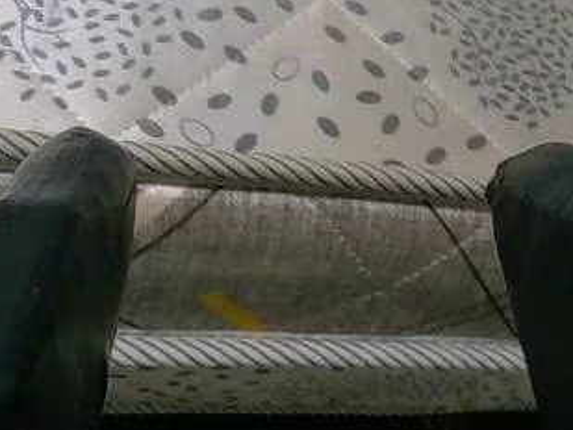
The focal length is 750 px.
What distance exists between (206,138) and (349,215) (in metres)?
0.053

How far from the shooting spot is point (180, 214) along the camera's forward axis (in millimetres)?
228

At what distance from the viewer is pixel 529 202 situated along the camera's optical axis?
0.092 meters

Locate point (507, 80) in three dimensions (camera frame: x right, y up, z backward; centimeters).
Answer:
(8.5, 5.2, -28.7)

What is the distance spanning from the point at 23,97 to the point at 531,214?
17.3 centimetres

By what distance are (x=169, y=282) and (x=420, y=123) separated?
0.103 m

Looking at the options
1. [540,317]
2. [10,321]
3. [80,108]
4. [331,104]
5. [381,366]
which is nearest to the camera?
[10,321]

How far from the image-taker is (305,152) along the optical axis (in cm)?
24.3

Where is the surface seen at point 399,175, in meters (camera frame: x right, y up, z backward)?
(0.038, 0.014, -0.249)

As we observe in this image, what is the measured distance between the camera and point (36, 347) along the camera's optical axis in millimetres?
61

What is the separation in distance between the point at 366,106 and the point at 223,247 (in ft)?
0.233

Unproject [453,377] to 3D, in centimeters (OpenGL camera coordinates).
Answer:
(6.8, -6.5, -31.6)

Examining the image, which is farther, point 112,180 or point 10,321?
point 112,180

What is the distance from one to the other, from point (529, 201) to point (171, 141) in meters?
0.153

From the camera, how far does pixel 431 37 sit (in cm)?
28.3

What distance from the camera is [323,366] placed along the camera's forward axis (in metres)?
0.282

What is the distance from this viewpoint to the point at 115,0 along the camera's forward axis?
24.4 cm

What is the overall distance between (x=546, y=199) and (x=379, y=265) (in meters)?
0.172

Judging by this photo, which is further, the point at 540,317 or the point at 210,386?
the point at 210,386

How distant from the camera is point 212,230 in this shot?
0.234 metres

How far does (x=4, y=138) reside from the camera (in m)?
0.210

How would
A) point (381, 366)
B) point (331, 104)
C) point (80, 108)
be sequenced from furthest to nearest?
point (381, 366), point (331, 104), point (80, 108)

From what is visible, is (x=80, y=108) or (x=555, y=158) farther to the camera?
(x=80, y=108)
